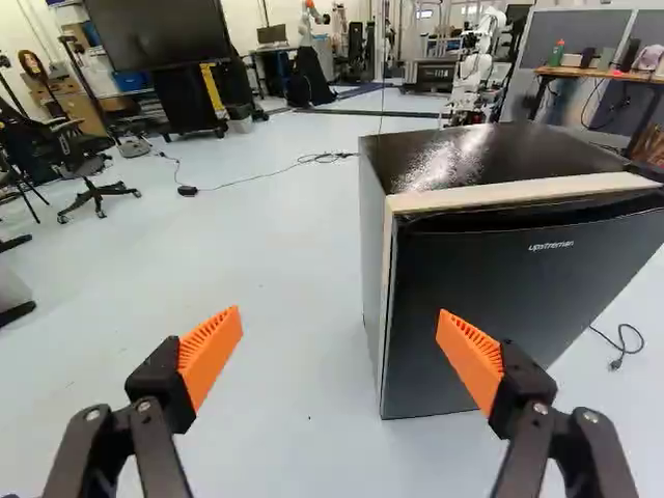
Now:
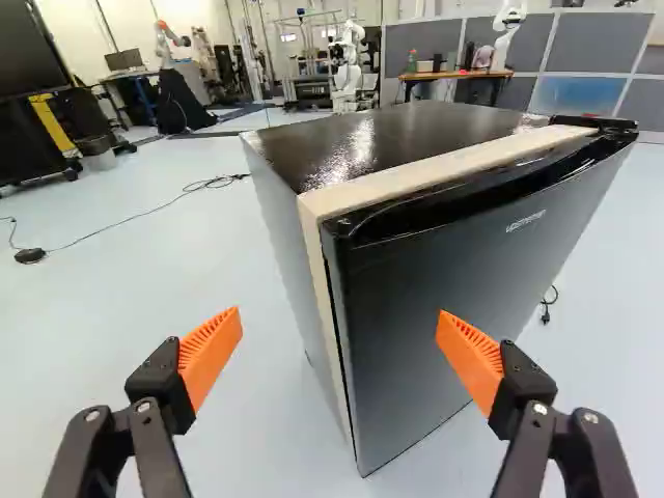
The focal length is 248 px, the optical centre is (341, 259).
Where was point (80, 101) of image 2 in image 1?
[234, 70]
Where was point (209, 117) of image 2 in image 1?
[330, 94]
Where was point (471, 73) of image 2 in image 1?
[629, 75]
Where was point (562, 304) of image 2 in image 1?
[644, 358]
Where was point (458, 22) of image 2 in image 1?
[626, 13]
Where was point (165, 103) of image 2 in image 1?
[297, 78]
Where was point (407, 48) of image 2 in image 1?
[554, 38]
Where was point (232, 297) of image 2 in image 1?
[317, 257]
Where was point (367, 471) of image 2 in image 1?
[387, 416]
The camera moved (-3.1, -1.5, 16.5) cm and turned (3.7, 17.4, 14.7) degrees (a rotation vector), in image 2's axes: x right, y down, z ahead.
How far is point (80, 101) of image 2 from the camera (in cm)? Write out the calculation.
In image 1: (234, 70)
Lens distortion: too large to triangulate
Depth by eye ≈ 307.8 cm
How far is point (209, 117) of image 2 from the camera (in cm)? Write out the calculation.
In image 1: (330, 94)
Lens distortion: small
Corrected for the turn = (330, 94) rotated by (-3.7, -17.4, -14.7) degrees = (211, 121)
Disparity in y = 121 − 117 = 4 px, too small to triangulate
Depth by eye ≈ 489.2 cm
